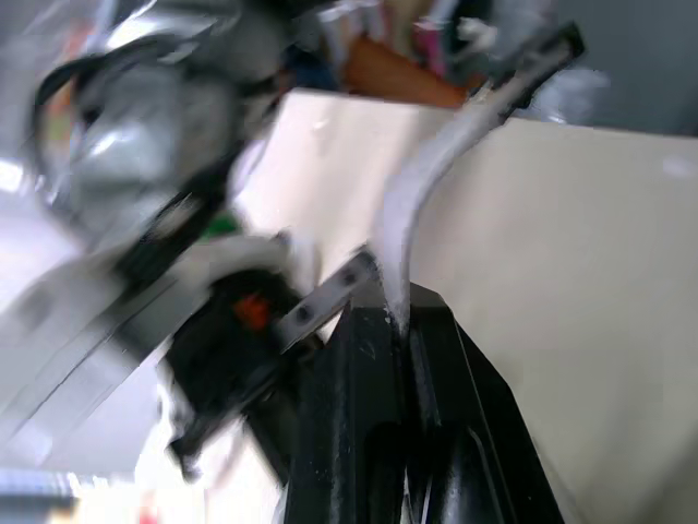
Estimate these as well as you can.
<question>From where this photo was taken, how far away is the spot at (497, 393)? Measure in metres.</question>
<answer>0.063 metres.</answer>
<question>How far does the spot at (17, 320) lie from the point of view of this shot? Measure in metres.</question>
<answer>0.088 metres.</answer>
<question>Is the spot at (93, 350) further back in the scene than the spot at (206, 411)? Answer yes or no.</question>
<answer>No.</answer>
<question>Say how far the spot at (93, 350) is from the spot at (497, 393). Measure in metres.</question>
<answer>0.081 metres.</answer>
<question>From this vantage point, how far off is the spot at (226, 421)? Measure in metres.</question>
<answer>0.133 metres.</answer>
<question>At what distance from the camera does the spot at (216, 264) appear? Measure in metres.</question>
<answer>0.134 metres.</answer>
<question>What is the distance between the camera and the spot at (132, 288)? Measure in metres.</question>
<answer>0.100 metres.</answer>
